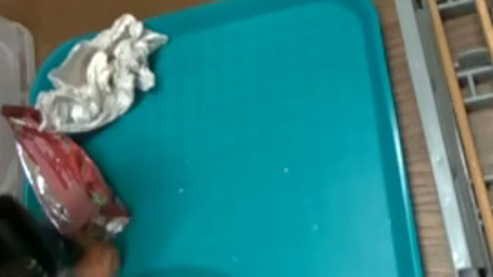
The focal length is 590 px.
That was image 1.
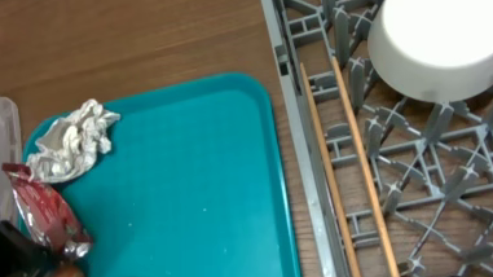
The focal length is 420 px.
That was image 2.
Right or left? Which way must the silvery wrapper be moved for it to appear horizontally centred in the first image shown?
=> right
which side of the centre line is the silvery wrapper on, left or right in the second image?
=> left
